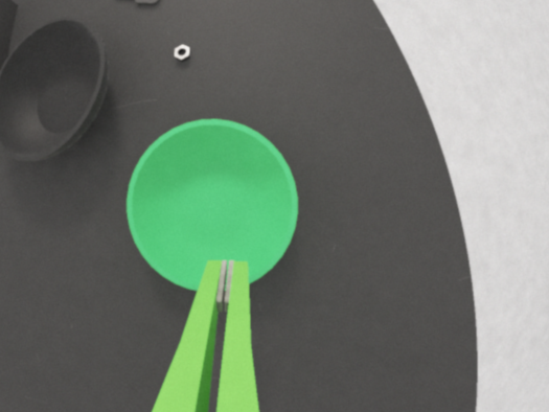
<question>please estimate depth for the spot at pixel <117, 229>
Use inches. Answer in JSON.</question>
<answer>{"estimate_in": 6.7}</answer>
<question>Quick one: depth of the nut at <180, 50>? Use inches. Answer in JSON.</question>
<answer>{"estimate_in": 6.7}</answer>
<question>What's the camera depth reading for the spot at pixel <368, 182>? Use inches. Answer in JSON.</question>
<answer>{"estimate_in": 7.2}</answer>
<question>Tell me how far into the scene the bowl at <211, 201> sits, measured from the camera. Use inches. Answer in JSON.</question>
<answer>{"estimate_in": 6.8}</answer>
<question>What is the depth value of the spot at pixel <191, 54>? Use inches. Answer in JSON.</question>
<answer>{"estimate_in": 6.8}</answer>
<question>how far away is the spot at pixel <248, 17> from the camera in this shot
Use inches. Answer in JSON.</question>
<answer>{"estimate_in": 6.9}</answer>
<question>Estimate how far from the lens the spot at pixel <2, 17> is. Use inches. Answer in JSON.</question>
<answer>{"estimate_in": 5.6}</answer>
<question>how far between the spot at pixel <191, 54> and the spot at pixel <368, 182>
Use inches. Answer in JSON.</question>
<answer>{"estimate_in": 5.6}</answer>
